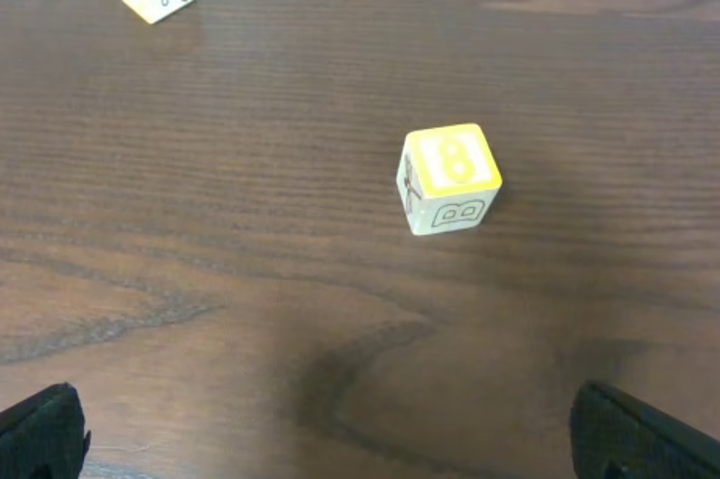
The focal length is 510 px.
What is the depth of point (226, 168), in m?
0.222
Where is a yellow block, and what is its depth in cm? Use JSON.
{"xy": [448, 179], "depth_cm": 18.3}
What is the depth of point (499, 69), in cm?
24.9
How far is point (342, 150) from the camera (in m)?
0.226
